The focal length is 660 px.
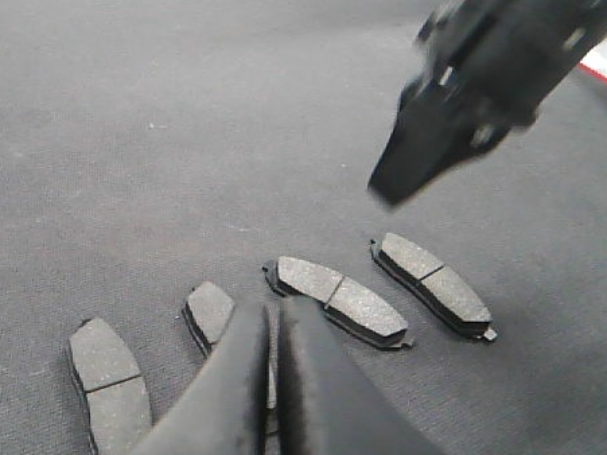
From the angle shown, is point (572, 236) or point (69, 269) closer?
point (69, 269)

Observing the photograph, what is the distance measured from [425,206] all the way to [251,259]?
7.01 inches

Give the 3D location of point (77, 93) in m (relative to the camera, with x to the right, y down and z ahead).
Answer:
(-0.215, -0.127, 0.617)

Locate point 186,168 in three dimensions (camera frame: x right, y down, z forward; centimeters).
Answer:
(-10.0, -5.0, 56.1)

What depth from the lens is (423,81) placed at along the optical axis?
341mm

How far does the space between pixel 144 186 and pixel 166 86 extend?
16.5 centimetres

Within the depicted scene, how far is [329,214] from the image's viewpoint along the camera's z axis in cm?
55.3

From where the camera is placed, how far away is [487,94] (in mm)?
322

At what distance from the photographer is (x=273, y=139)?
2.044ft

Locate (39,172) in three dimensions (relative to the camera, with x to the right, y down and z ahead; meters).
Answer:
(-0.210, -0.043, 0.520)

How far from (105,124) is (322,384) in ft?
1.772

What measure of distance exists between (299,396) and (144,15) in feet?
2.493

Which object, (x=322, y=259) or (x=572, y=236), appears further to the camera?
(x=572, y=236)

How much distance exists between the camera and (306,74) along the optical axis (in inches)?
29.00

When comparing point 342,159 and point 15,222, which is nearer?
point 15,222

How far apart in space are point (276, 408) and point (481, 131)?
0.833 feet

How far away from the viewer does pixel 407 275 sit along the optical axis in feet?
1.649

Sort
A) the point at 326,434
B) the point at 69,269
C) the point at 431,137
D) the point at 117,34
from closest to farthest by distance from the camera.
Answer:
1. the point at 326,434
2. the point at 431,137
3. the point at 69,269
4. the point at 117,34

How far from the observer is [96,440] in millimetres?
354

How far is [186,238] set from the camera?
497mm

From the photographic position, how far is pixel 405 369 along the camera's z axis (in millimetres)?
450

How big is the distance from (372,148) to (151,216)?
238 millimetres

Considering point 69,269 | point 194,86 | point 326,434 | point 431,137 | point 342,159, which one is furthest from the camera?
point 194,86
